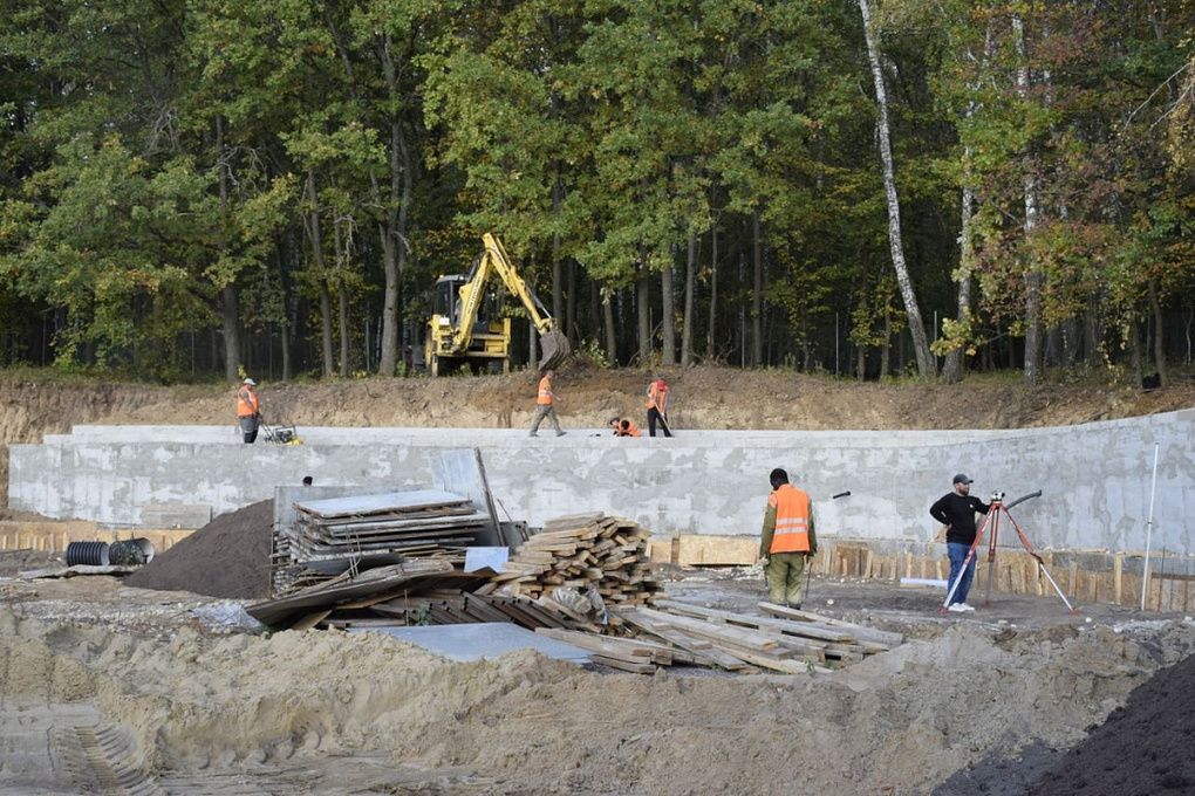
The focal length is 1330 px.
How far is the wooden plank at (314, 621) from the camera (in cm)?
1253.9
